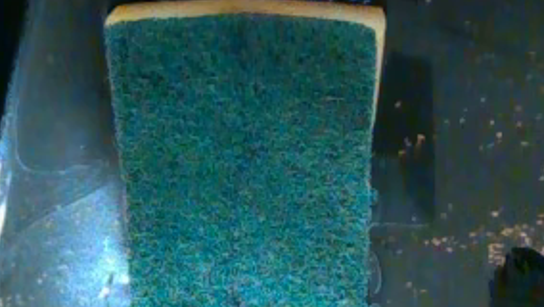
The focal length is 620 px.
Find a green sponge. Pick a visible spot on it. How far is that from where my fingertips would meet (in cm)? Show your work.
Where the fingertips would meet: at (216, 282), depth ≈ 9.5 cm
Green sponge: at (248, 196), depth ≈ 11.5 cm
Forward = object depth - fingertip depth = 11.5 - 9.5 = 2.0 cm
Right of the fingertips ≈ 0.6 cm
Down from the fingertips ≈ -0.9 cm
Straight-line distance = √(forward² + right² + down²) = √(2.0² + 0.6² + (-0.9)²) = 2.3 cm
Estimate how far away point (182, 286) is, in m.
0.118
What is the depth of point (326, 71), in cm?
11.1
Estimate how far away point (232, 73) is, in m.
0.112
